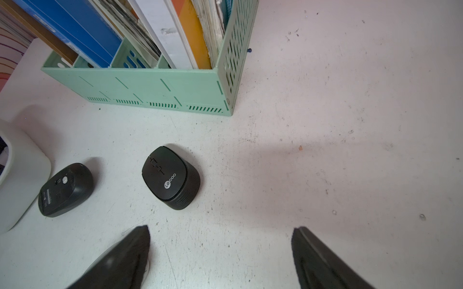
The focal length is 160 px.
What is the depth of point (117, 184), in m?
0.27
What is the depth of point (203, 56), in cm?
19.4
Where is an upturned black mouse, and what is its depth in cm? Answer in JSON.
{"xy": [65, 190], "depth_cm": 24.8}
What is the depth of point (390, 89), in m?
0.21
